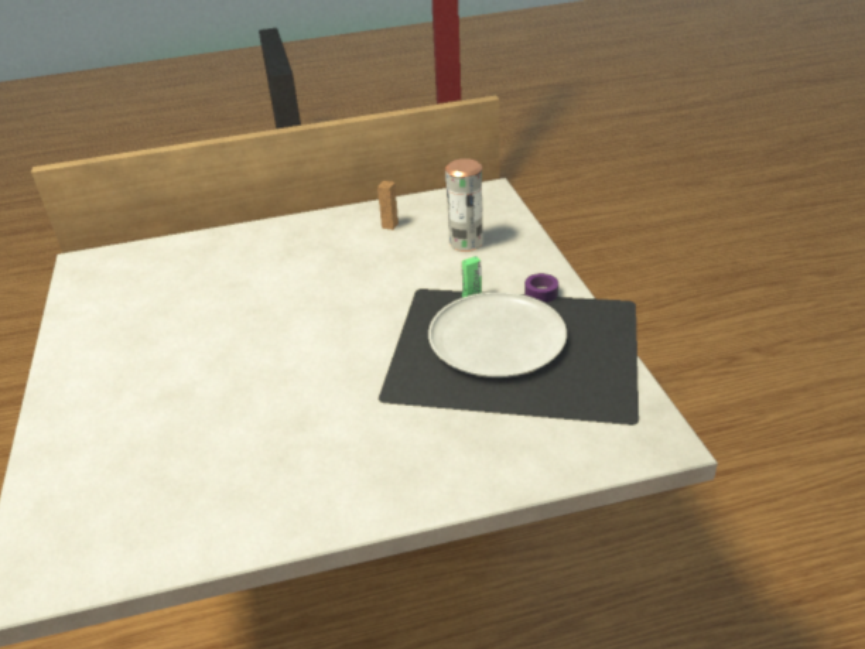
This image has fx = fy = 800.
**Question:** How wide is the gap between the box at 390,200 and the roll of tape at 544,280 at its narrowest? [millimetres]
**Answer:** 271

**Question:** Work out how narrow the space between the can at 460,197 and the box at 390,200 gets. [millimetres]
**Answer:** 102

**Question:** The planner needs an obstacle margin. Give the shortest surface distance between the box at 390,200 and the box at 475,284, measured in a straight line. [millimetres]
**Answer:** 226

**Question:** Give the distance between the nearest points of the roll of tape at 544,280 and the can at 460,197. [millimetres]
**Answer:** 126

